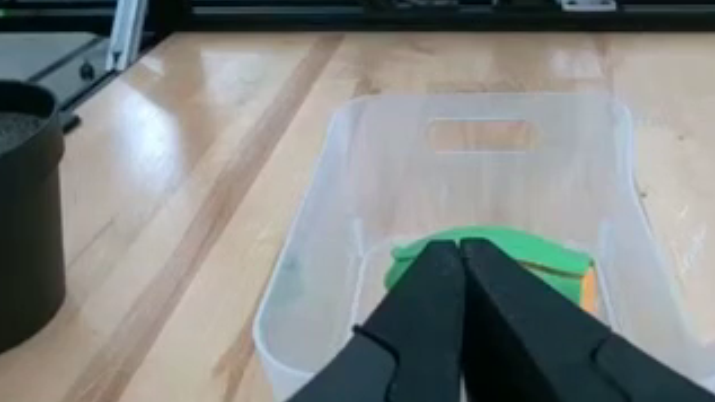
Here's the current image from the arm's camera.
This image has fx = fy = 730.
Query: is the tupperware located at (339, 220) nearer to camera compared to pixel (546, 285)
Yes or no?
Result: no
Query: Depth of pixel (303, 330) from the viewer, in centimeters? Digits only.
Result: 33.3
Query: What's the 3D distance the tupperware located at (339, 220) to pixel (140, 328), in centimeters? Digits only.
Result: 11.3
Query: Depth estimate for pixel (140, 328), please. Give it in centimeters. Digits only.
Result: 35.0
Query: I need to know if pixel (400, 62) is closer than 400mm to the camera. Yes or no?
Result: no
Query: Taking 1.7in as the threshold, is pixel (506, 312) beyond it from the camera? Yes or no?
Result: yes
